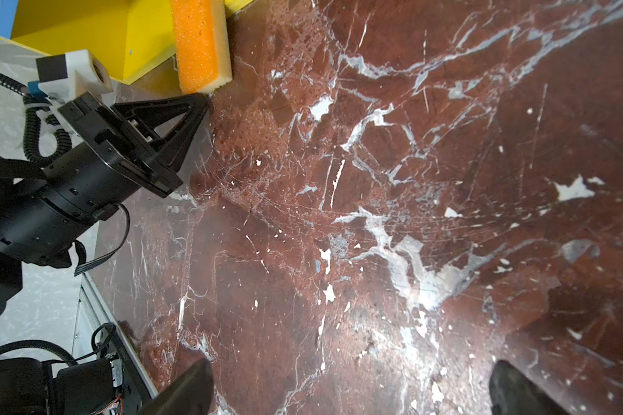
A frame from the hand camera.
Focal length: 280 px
the orange sponge at pixel (199, 31) left-right relation to gripper ... left
the orange sponge at pixel (199, 31) forward distance from tips along the tool axis (millimeters) ... 254
